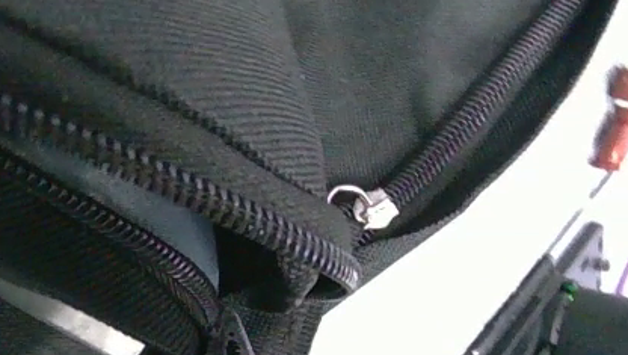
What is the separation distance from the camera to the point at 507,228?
0.398 metres

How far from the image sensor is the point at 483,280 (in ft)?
1.244

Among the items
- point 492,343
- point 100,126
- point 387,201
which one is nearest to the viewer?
point 100,126

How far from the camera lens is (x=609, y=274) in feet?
1.923

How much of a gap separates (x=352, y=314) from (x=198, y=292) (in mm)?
158

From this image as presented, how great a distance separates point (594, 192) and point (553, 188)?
0.308ft

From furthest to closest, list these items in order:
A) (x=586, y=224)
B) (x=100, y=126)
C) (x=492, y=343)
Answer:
(x=586, y=224) → (x=492, y=343) → (x=100, y=126)

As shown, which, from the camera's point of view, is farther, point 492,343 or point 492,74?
point 492,343

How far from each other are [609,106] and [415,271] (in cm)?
28.2

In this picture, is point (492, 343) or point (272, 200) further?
point (492, 343)

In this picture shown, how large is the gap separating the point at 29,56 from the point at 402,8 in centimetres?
15.3

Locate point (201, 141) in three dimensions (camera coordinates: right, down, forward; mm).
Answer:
(-17, -5, 98)

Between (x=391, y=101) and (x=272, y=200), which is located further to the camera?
(x=391, y=101)

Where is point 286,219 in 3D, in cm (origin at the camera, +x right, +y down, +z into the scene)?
(-0.5, 0.7, 10.5)

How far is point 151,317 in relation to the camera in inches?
4.66

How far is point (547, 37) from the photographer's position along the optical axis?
8.68 inches

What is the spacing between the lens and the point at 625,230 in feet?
2.035

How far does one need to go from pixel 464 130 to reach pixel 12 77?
0.156m

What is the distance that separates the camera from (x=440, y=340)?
344 millimetres

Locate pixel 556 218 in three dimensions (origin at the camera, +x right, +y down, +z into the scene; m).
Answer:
(0.163, 0.029, 0.465)

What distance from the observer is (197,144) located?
0.316 feet

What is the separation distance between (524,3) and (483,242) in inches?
6.93

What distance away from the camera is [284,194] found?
4.21 inches
